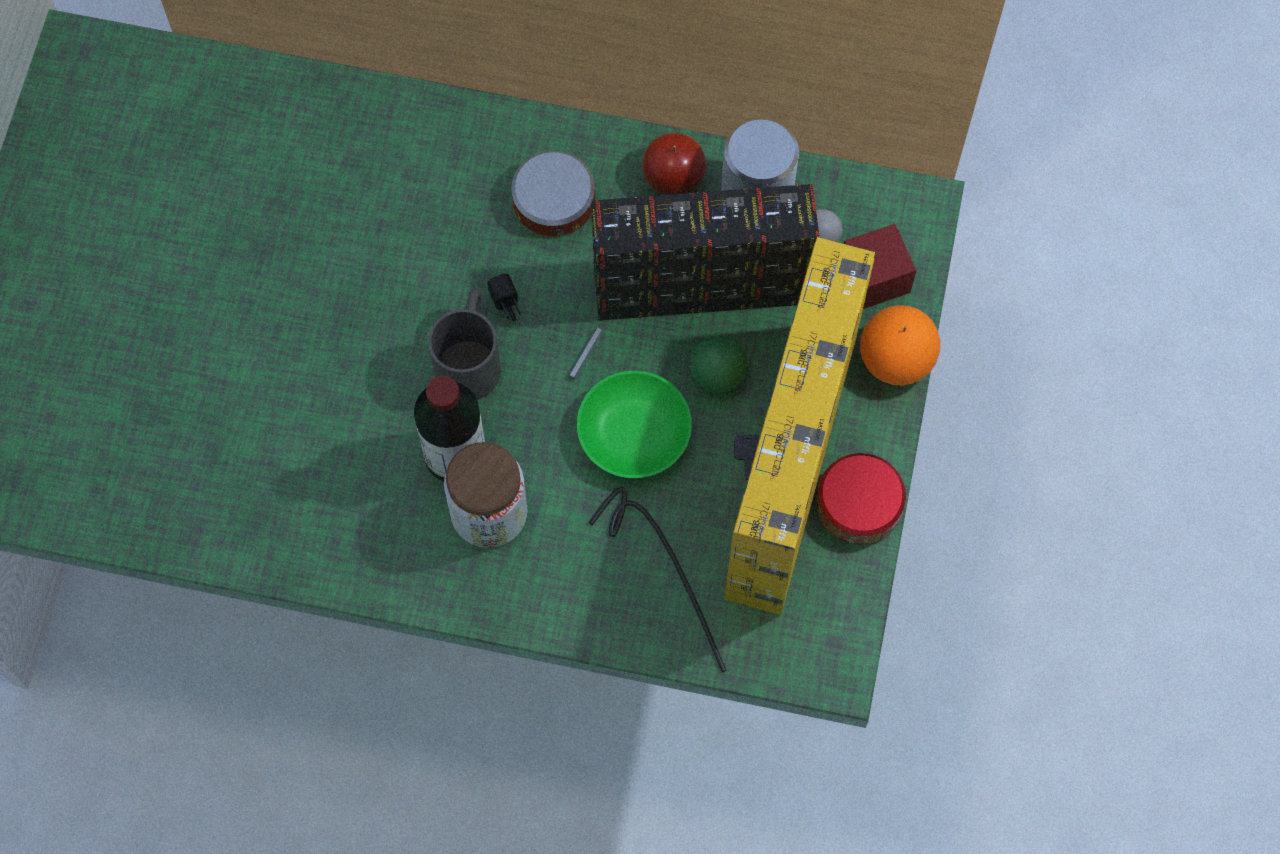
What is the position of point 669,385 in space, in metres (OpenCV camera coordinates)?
(0.029, -0.041, 2.306)

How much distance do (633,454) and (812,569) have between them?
0.21 metres

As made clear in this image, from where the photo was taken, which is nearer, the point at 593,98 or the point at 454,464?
the point at 454,464

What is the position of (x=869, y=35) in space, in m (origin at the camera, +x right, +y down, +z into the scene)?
(0.261, -0.445, 2.651)

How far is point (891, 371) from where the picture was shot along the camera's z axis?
2.28 metres

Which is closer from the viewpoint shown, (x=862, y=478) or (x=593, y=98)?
(x=862, y=478)

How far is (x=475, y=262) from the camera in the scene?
238.0 centimetres

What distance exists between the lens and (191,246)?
2386mm

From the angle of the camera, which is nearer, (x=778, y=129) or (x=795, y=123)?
(x=778, y=129)

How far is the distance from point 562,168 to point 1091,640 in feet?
3.21

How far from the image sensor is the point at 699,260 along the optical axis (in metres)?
2.24

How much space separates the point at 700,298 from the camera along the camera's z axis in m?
2.33

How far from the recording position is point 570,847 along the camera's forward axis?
2806 mm

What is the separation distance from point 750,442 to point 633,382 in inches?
5.14

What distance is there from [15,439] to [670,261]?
2.211 ft

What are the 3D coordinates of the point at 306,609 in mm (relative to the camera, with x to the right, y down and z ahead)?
(-324, 177, 2264)

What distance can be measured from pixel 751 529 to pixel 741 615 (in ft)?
0.69

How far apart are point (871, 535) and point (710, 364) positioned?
229 millimetres

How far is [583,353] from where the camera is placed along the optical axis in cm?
233.7

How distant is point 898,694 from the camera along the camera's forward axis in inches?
113.17

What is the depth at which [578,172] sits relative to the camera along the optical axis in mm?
2378
